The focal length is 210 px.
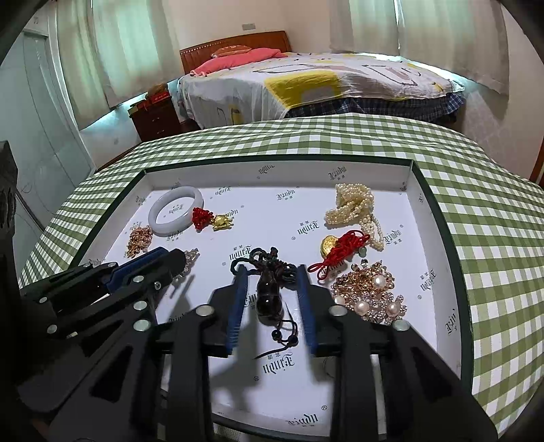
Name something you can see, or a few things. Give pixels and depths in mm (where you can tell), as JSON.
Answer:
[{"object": "black cord", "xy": [269, 296]}, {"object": "white-lined tray", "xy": [442, 258], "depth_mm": 108}]

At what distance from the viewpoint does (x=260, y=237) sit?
0.177 metres

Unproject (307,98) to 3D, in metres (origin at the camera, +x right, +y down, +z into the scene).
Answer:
(0.092, -0.309, 0.466)

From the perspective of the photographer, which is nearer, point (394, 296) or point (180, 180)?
point (394, 296)

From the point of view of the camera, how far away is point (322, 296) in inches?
3.49

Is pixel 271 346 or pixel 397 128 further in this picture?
pixel 397 128

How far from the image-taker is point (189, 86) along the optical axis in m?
1.304

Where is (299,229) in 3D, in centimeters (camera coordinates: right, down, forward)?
(2.3, 0.8, 17.6)

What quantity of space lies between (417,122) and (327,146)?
0.274 metres

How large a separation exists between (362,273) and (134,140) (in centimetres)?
266.2

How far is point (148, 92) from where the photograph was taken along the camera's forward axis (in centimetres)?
157.9

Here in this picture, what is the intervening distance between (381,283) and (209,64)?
2243mm

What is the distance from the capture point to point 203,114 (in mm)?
1110

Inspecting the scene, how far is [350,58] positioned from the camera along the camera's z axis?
1001mm

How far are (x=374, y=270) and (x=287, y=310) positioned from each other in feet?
0.216

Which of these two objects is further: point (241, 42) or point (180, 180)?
point (241, 42)

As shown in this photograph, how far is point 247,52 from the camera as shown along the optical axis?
1.638 metres

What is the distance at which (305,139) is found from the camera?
27.5 centimetres
